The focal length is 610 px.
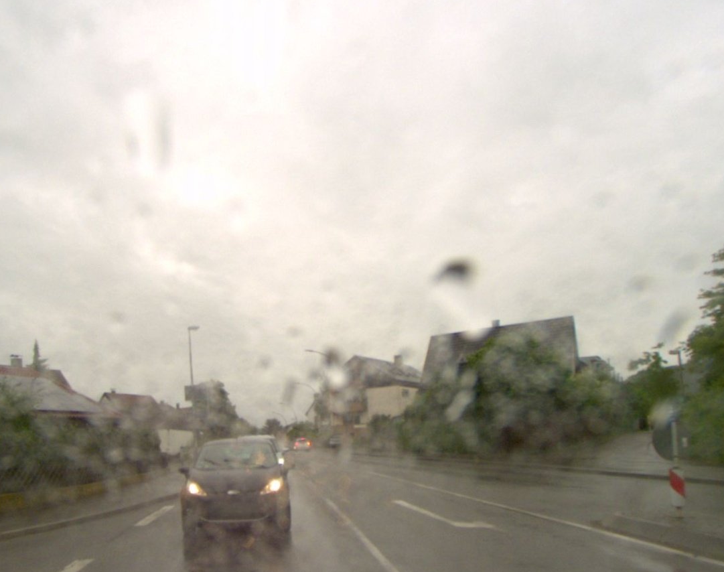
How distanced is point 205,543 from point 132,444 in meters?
11.3

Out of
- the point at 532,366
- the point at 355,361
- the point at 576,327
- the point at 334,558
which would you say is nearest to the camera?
the point at 334,558

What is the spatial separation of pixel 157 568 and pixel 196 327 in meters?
28.7

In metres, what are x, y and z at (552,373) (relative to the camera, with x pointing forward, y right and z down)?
(27.89, 7.81, 3.90)

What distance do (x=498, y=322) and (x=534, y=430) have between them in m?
22.1

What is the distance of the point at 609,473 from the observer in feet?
59.8

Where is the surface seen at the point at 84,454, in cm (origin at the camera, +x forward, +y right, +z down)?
(1423, -713, 412)

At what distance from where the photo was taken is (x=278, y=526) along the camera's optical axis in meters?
8.41

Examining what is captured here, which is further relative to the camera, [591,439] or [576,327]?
[576,327]

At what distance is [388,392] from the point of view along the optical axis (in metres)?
75.3

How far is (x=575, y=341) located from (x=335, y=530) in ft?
135

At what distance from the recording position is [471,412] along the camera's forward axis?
30.4m

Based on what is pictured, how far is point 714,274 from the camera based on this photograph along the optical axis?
2234 centimetres

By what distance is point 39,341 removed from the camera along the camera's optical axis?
48489mm

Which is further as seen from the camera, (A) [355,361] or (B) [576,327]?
(A) [355,361]

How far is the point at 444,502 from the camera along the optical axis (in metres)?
13.2

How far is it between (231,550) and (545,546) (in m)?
4.24

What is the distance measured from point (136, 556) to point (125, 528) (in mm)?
2922

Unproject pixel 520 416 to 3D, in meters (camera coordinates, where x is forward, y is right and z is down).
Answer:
(28.44, 6.83, 5.88)

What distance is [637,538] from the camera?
8296 mm

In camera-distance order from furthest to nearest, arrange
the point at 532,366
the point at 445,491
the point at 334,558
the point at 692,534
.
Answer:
1. the point at 532,366
2. the point at 445,491
3. the point at 692,534
4. the point at 334,558

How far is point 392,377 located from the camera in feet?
248

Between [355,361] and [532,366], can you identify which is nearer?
[532,366]
